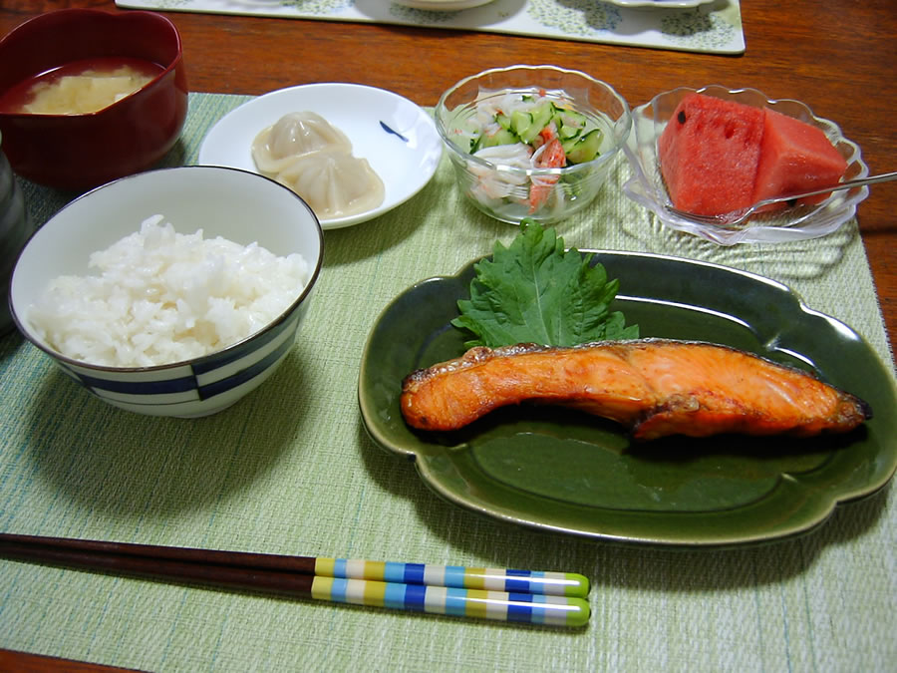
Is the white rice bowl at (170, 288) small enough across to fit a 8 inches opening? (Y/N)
Y
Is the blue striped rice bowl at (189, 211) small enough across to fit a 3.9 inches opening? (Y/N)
N
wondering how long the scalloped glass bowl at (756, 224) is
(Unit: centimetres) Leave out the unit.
11.4
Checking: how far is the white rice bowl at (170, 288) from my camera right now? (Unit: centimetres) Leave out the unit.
35.7
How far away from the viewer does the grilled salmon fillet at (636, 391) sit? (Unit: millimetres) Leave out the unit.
353
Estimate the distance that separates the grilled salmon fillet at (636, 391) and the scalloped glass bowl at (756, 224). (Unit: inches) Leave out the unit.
5.4
